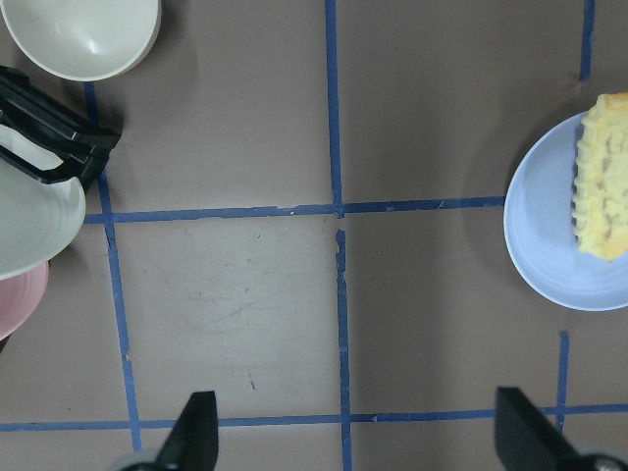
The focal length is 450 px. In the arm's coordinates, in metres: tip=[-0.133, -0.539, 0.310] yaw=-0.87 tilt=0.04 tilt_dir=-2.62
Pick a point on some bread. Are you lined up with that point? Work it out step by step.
Bread: at (603, 177)
Spot straight below the gripper: (332, 245)
Error right in the image ~ 0.255 m
Error up in the image ~ 0.067 m
Image right, in the arm's axes = (cos(yaw), sin(yaw)) = (cos(-0.87), sin(-0.87)) = (0.645, -0.764)
Image up, in the arm's axes = (-sin(yaw), cos(yaw)) = (0.764, 0.645)
Move = error right * image right + error up * image up = 0.255 * (0.645, -0.764) + 0.067 * (0.764, 0.645) = (0.216, -0.152) m
Goal = tip + move = (-0.133, -0.539) + (0.216, -0.152) = (0.083, -0.691) m
Length of the move = sqrt(0.216**2 + (-0.152)**2) = 0.264 m
Lined up (within 0.02 m)? 0.264 >= 0.02, so no
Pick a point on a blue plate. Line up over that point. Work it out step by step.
Blue plate: at (540, 231)
Spot straight below the gripper: (332, 245)
Error right in the image ~ 0.212 m
Error up in the image ~ 0.012 m
Image right, in the arm's axes = (cos(yaw), sin(yaw)) = (cos(-0.87), sin(-0.87)) = (0.645, -0.764)
Image up, in the arm's axes = (-sin(yaw), cos(yaw)) = (0.764, 0.645)
Move = error right * image right + error up * image up = 0.212 * (0.645, -0.764) + 0.012 * (0.764, 0.645) = (0.146, -0.154) m
Goal = tip + move = (-0.133, -0.539) + (0.146, -0.154) = (0.013, -0.693) m
Length of the move = sqrt(0.146**2 + (-0.154)**2) = 0.212 m
Lined up to begin with (within 0.02 m)? 0.212 >= 0.02, so no
